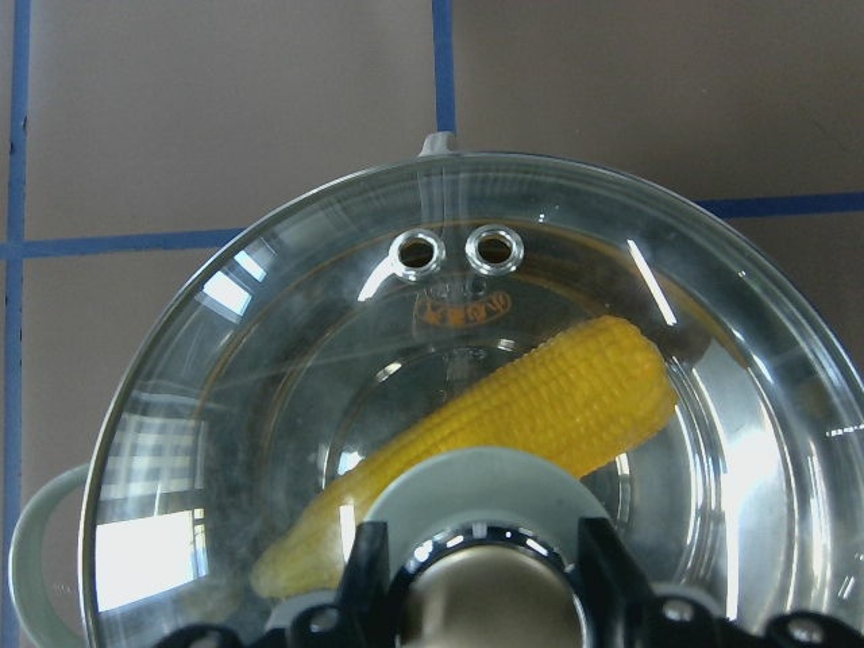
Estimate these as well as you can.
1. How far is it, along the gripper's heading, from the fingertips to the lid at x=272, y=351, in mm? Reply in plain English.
The lid at x=272, y=351 lies ahead of the gripper tips, along the gripper axis, by 74 mm.
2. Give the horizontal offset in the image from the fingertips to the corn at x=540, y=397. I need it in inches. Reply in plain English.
The left/right gap between the gripper fingers and the corn at x=540, y=397 measures 1.0 in to the right.
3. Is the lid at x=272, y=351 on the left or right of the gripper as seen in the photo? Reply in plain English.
With the gripper as reference, the lid at x=272, y=351 sits to the left.
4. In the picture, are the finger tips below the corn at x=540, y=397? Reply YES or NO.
YES.
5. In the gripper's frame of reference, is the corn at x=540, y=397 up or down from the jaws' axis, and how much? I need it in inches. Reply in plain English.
For the arm to point straight at the corn at x=540, y=397, its up/down shift in the gripper frame is 1.0 in up.
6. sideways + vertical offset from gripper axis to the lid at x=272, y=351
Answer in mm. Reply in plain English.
The sideways and vertical offset from the gripper's axis to the lid at x=272, y=351 is 72 mm to the left and 42 mm up.
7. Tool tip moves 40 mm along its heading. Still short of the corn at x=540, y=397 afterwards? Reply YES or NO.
YES
